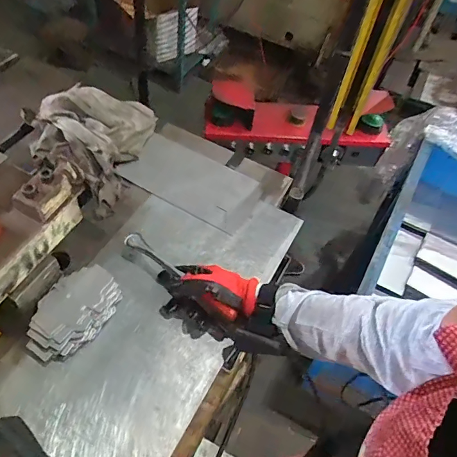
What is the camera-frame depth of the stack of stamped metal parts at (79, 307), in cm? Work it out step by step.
Opposite edges: (109, 272), (34, 355)
Physical size across the line of sight ≈ 15.4 cm
Size in the image = √((109 − 34)² + (355 − 272)²) = 112 px
Focal length ≈ 420 px
Depth = focal length × physical size ÷ size in the image = 420 × 15.4 ÷ 112 = 57.8 cm
